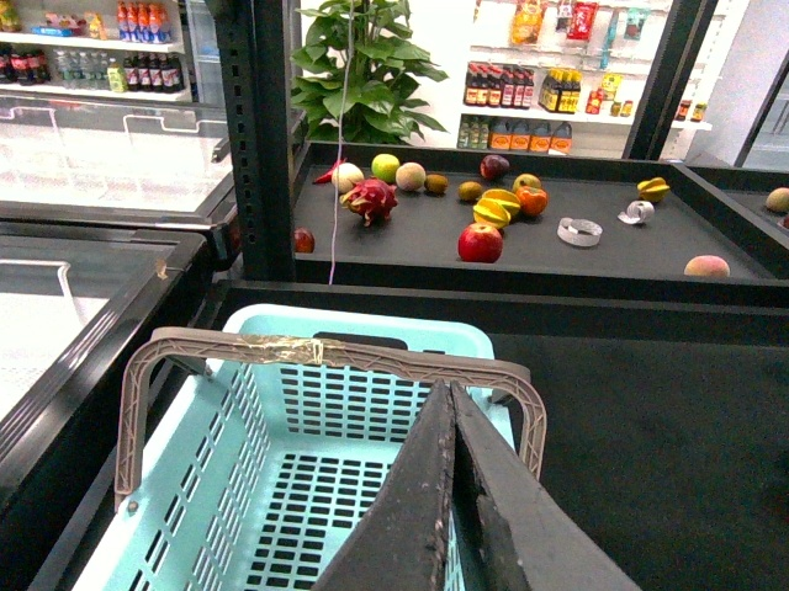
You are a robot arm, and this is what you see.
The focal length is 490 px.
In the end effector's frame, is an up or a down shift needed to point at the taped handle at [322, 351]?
down
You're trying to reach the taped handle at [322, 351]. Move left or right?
left
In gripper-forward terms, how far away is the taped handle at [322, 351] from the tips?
about 7.1 inches
